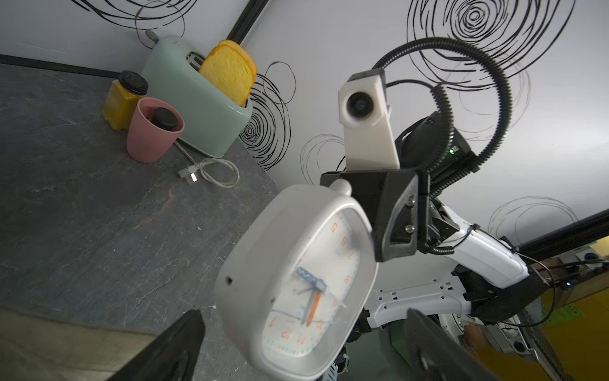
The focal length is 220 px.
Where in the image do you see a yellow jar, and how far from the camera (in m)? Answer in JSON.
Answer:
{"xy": [122, 98], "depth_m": 0.399}

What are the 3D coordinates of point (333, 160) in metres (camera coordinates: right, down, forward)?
(0.097, -0.093, 0.730)

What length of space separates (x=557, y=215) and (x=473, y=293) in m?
0.41

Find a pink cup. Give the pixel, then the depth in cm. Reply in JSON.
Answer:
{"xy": [151, 132], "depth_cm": 38.8}

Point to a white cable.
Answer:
(215, 173)

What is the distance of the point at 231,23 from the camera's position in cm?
67.6

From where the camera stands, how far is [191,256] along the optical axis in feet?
1.35

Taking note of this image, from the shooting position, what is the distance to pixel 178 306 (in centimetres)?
34.9

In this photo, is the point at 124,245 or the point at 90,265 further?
the point at 124,245

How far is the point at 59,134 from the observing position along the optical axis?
0.36 m

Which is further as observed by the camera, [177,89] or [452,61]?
[452,61]

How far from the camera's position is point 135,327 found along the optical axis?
0.976 feet

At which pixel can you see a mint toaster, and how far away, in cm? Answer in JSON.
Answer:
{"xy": [197, 108], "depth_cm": 48.8}

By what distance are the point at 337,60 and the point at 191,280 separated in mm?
646

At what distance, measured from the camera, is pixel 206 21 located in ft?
2.02

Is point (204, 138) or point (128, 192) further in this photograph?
point (204, 138)

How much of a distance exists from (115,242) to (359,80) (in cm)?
40.4

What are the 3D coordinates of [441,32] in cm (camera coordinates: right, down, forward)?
(34.7, -37.2, 55.4)

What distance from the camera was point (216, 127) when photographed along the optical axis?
52.4 cm

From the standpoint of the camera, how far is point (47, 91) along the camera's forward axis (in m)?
0.39

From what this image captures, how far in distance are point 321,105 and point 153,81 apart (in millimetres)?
442
